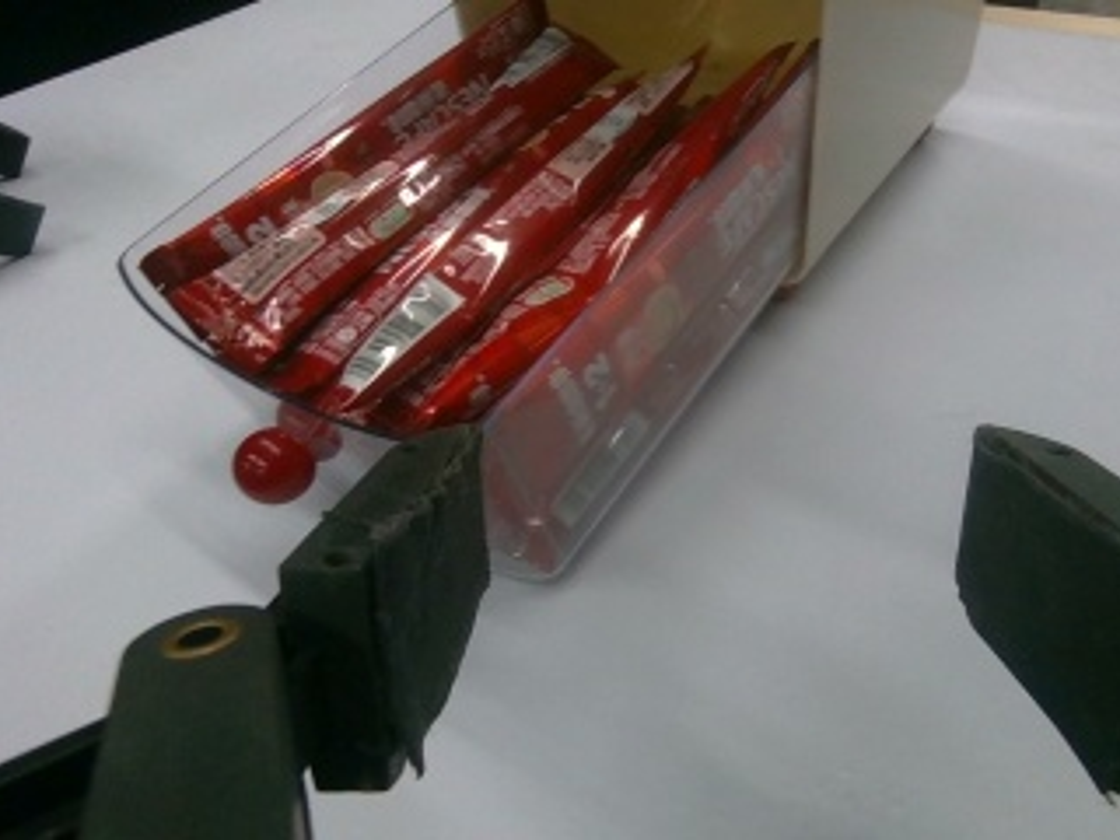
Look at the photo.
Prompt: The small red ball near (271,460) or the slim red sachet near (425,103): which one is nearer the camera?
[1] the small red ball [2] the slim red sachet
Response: 1

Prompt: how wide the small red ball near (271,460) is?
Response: 17 millimeters.

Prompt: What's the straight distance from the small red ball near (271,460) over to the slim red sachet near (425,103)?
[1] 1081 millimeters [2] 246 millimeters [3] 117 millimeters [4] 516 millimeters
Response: 3

